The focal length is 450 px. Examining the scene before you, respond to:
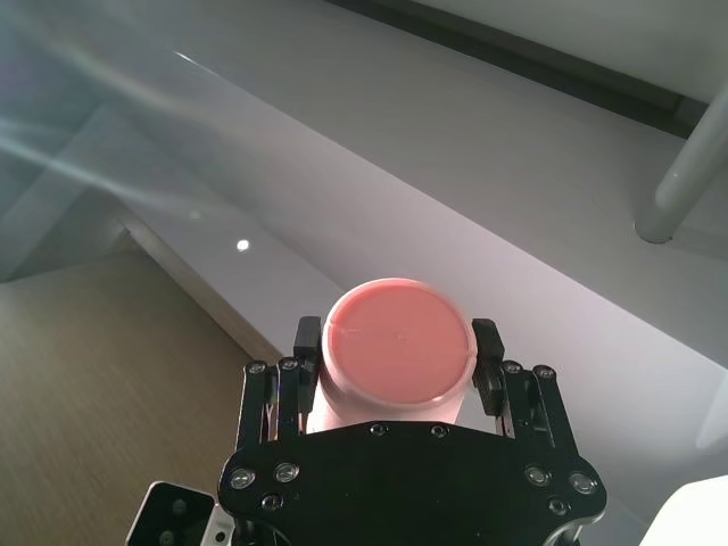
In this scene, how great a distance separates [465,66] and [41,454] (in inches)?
47.52

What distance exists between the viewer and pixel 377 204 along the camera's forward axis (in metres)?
0.81

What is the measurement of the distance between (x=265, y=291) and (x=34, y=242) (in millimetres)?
935

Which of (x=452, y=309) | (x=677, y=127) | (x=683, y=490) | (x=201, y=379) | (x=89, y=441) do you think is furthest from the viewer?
(x=201, y=379)

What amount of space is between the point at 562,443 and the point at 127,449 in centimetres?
108.6

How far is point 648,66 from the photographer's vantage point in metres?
0.70

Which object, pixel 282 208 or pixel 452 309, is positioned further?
pixel 282 208

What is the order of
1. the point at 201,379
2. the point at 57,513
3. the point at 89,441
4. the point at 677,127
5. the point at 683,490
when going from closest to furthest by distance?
1. the point at 683,490
2. the point at 677,127
3. the point at 57,513
4. the point at 89,441
5. the point at 201,379

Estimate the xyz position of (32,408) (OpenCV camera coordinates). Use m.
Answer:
(-0.774, 0.303, 1.027)

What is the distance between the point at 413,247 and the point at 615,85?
47.8 centimetres

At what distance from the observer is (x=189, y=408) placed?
3.519ft

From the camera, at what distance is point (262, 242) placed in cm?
134.3

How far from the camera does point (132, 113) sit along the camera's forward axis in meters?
1.58

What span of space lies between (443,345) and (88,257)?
1600 millimetres

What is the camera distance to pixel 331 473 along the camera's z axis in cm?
11.0

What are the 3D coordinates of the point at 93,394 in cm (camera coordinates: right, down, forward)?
(-66.1, 28.1, 107.6)

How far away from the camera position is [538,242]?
624 mm

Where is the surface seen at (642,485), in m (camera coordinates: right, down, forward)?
(0.483, 0.363, 0.778)

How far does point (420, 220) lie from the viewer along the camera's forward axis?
74.8 cm

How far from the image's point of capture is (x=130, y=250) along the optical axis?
144.7 cm

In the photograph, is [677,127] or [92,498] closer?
[677,127]

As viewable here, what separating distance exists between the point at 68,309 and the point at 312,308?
0.70 metres

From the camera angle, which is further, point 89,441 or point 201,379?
point 201,379
